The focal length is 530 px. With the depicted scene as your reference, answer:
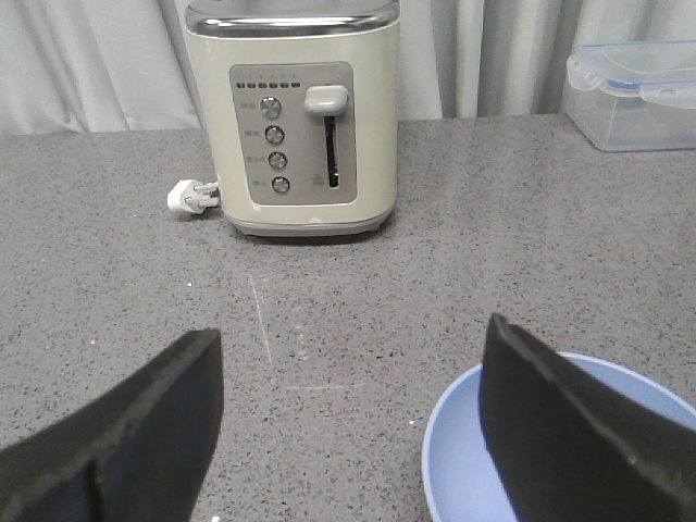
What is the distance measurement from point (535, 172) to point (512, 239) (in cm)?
12.2

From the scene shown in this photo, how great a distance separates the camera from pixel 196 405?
3.66 inches

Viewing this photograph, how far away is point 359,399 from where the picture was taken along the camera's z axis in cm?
32.0

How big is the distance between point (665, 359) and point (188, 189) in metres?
0.38

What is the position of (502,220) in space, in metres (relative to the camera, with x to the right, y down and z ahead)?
(0.134, -0.014, 0.466)

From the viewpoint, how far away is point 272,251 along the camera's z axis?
44.2cm

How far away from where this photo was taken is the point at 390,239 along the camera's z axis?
44.9 centimetres

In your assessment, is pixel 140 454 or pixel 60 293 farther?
pixel 60 293

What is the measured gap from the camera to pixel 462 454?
259 millimetres

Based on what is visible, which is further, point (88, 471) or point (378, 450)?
point (378, 450)

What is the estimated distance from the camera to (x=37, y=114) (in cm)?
64.1

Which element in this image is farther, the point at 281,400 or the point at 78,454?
the point at 281,400

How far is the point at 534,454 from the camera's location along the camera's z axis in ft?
0.29

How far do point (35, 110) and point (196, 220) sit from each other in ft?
1.02

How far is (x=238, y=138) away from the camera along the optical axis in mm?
386

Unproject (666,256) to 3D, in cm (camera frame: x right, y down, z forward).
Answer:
(24.6, 1.5, 41.7)

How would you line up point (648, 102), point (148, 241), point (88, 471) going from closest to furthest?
1. point (88, 471)
2. point (148, 241)
3. point (648, 102)

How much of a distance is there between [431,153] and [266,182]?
0.760ft

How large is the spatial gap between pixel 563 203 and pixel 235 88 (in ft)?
1.00

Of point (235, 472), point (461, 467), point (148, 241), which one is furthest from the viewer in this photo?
point (148, 241)

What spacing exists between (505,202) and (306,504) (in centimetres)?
31.9

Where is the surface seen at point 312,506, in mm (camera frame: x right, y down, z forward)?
(-18, 135, 270)

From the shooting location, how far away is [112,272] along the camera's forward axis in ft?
1.41
